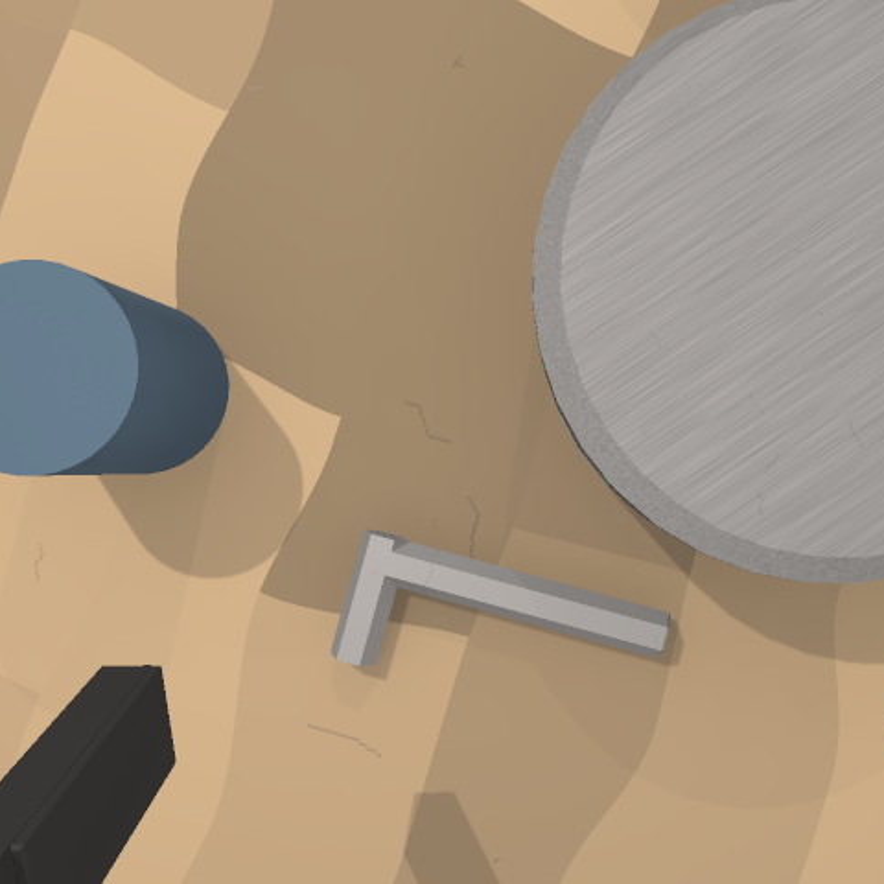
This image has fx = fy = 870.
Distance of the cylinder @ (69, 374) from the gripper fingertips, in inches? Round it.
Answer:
3
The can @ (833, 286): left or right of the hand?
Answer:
right
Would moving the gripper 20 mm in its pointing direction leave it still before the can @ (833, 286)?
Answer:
yes
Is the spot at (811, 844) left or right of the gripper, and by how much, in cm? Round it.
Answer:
right by 5
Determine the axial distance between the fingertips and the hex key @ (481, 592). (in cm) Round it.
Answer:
5
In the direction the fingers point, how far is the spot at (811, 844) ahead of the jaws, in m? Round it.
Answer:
0.04
